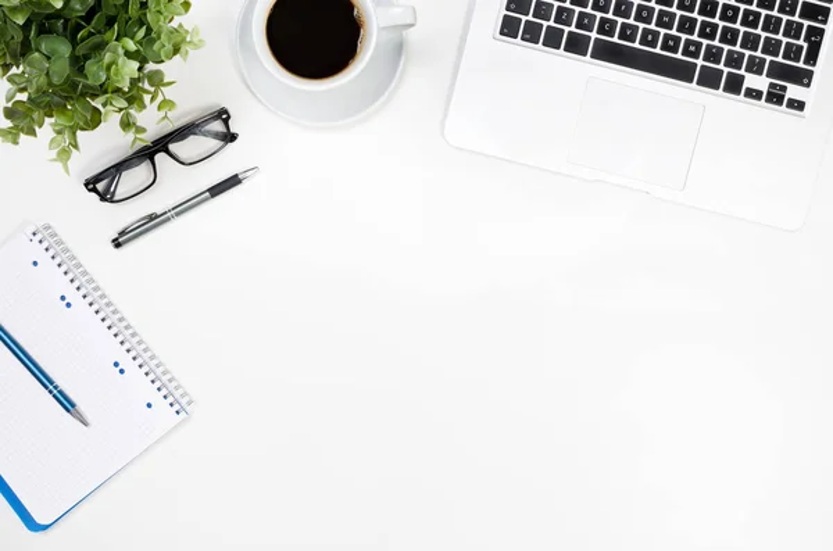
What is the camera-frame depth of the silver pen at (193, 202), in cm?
93.7
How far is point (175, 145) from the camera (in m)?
0.93
